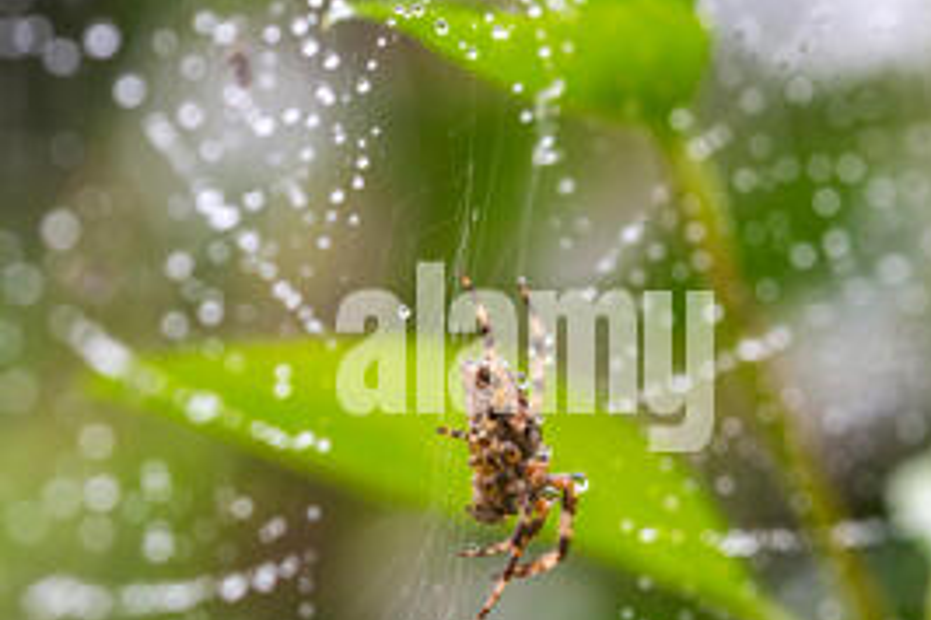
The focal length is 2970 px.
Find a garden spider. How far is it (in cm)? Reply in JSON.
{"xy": [512, 457], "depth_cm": 23.2}
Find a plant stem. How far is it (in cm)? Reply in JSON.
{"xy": [789, 425], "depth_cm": 28.6}
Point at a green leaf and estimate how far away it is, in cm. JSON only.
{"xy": [432, 478], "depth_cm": 24.5}
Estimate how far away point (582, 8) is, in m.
0.24
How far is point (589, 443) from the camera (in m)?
0.25
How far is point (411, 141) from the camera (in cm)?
24.8
